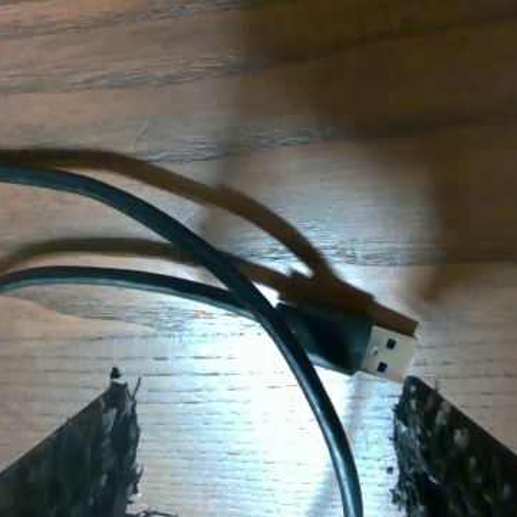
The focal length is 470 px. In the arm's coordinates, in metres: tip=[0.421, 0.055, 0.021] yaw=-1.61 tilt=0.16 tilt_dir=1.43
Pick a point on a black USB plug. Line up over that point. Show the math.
Black USB plug: pixel (351, 346)
Spot straight below the gripper: (277, 342)
Offset right in the image ≈ 0.019 m
Offset up in the image ≈ 0.005 m
Image right, in the arm's axes = (cos(yaw), sin(yaw)) = (cos(-1.61), sin(-1.61)) = (-0.039, -0.999)
Image up, in the arm's axes = (-sin(yaw), cos(yaw)) = (0.999, -0.039)
Move = offset right · image right + offset up · image up = 0.019 · (-0.039, -0.999) + 0.005 · (0.999, -0.039) = (0.004, -0.019) m
New position = tip + move = (0.421, 0.055) + (0.004, -0.019) = (0.425, 0.036) m
Distance to move = √(0.004² + (-0.019)²) = 0.019 m
Lined up to begin with (within 0.02 m)? 0.019 < 0.02, so yes
